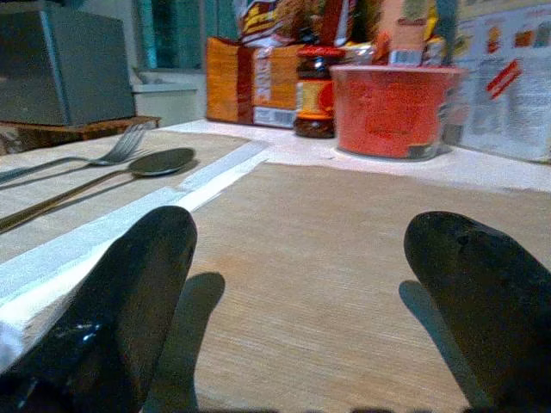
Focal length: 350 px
How far into the scene is the point at <391, 344>, counting from the camera?
9.9 centimetres.
How far into the scene is the point at <317, 263>, counting from the camera?
14.1 centimetres.
How far into the scene is the point at <77, 212>, counting from the camera?
18.6 centimetres.
How far into the scene is the point at <9, 216>, counting from the camera?
17.5 centimetres.
How far into the scene is the point at <72, 220>, counting from the camera?
17.6 centimetres.
How far into the scene is the point at <378, 196>, counting from the camera?
22.5 centimetres.
